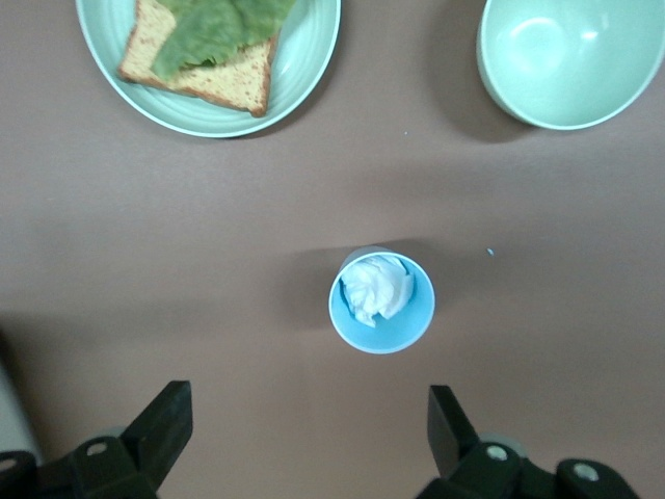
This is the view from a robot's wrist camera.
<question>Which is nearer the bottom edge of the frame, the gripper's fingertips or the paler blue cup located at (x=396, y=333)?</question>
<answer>The gripper's fingertips</answer>
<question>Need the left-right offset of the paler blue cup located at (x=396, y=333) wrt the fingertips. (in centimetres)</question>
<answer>Right: 5.8 cm</answer>
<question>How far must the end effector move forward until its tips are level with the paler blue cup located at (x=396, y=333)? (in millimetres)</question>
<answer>About 152 mm</answer>
